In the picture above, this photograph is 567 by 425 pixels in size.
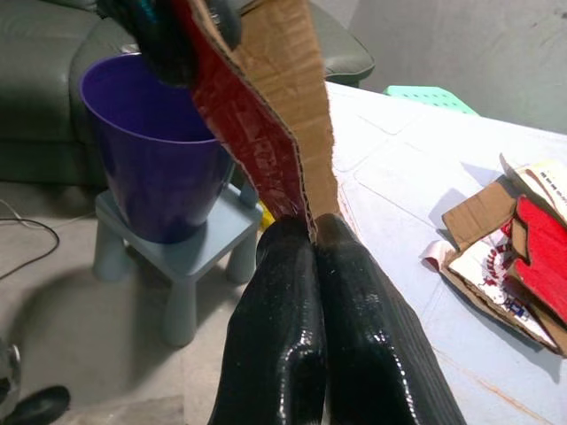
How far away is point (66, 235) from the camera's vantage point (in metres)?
0.981

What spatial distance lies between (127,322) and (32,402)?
0.231 metres

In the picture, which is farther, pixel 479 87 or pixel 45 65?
pixel 479 87

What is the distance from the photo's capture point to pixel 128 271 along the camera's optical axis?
0.968 m

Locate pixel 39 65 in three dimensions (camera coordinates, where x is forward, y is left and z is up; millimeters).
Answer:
(833, 571, 333)

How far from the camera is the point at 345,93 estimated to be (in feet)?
1.398

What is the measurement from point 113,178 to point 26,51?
1.621 ft

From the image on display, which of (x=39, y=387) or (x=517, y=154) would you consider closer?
(x=517, y=154)

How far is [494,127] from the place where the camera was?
50.2cm

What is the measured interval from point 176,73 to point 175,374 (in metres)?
0.899

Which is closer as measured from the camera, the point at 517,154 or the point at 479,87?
the point at 517,154

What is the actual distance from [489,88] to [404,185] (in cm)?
86.5

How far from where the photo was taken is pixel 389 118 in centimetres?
41.7

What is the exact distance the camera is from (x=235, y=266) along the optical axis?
0.966 metres

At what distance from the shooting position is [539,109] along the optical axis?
86.9 centimetres

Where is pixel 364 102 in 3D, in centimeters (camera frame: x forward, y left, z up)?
(42.5, -9.8, 12.6)

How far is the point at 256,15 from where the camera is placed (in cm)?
12.5
